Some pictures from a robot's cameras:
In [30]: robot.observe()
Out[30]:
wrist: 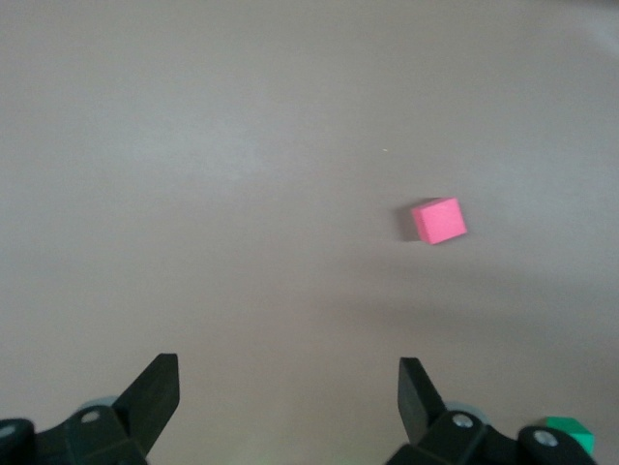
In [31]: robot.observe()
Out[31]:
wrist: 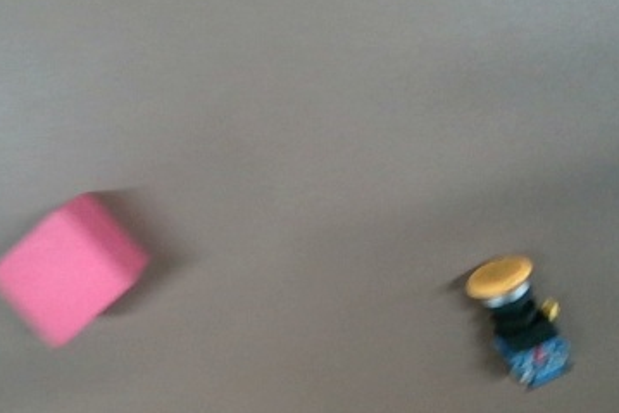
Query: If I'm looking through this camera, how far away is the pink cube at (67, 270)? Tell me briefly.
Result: Looks like 37.5 cm.
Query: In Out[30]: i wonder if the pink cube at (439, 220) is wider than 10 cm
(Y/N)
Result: N
